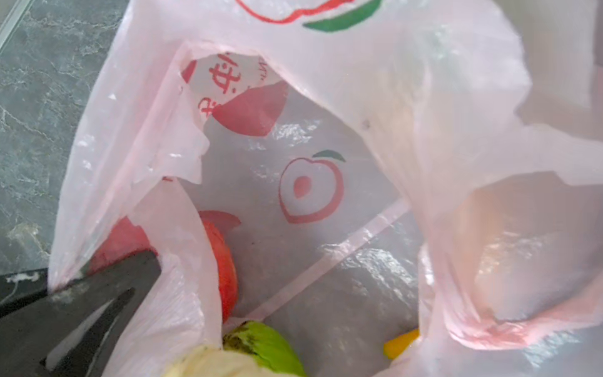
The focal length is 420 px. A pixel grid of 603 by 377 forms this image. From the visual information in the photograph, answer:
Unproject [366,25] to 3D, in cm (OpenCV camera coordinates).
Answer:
(2.0, -4.8, 14.1)

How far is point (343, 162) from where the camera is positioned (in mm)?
307

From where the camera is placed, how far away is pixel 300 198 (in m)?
0.310

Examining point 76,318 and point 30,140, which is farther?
point 30,140

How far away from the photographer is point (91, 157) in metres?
0.156

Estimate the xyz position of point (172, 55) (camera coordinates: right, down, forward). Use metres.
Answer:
(-0.051, -0.048, 0.165)

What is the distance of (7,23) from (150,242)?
396 mm

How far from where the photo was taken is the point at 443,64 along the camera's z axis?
5.54 inches

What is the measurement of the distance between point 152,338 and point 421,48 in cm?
15.5

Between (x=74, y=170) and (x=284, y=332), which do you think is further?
(x=284, y=332)

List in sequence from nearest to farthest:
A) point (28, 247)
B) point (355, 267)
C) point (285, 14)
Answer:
point (285, 14), point (355, 267), point (28, 247)

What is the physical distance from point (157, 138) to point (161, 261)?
2.05 inches

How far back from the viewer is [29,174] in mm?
375

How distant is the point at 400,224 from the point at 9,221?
349 mm

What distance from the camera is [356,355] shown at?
283mm

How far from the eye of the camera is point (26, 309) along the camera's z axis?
0.141m

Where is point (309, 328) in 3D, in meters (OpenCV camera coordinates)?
(0.005, 0.094, 0.293)

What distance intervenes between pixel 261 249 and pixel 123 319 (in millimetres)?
145

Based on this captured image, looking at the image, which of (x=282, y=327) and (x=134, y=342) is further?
(x=282, y=327)

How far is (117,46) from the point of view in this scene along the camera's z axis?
0.513ft

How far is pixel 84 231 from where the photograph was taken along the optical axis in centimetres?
15.5

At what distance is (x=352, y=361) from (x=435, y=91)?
0.197 m

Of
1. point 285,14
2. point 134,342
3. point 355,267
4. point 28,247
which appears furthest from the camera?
point 28,247
